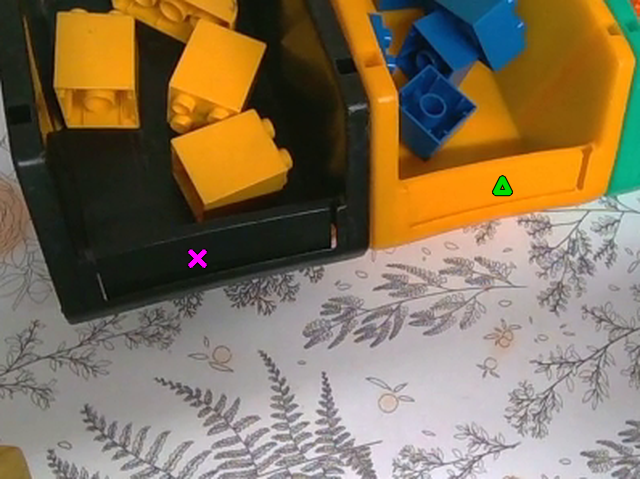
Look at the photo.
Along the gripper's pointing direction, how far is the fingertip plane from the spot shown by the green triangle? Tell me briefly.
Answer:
Approximately 7.2 inches.
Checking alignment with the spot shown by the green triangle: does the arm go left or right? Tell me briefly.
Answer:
Easy: right.
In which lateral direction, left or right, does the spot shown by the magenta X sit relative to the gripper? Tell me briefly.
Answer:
Left, judging by the image.
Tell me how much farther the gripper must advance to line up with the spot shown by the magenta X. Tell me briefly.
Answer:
The spot shown by the magenta X: 5.5 inches.
